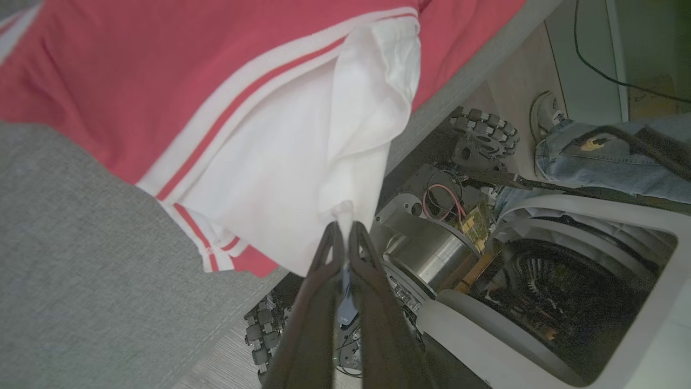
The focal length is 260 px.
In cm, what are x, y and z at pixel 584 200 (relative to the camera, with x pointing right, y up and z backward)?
(22.5, 0.6, -24.0)

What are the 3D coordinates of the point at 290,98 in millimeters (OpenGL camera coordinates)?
(-27, 53, -130)

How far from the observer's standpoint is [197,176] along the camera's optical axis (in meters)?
0.126

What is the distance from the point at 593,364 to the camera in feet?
0.606

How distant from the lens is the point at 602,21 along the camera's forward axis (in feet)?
2.316

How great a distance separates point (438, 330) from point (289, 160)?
0.198m

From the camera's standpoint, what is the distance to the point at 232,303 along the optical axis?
0.182 metres

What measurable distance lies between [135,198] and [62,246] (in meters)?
0.040

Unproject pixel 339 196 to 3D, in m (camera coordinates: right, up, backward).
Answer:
(-0.002, 0.004, -0.111)

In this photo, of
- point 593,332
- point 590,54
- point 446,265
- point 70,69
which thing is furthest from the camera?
point 590,54

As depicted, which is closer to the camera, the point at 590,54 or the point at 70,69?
the point at 70,69

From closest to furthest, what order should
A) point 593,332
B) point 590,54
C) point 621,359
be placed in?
point 621,359 → point 593,332 → point 590,54

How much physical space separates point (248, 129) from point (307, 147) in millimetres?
30

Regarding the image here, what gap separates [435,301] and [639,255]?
17.4cm

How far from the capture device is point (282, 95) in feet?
0.422

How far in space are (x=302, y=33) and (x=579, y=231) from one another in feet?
0.903

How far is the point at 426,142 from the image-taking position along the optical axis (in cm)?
49.6

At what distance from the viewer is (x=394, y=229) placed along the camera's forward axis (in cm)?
45.0

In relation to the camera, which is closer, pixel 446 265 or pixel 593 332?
pixel 593 332

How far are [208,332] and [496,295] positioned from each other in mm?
298

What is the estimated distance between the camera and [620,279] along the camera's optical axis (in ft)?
0.684

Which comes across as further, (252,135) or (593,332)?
(593,332)

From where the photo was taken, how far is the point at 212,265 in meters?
0.155
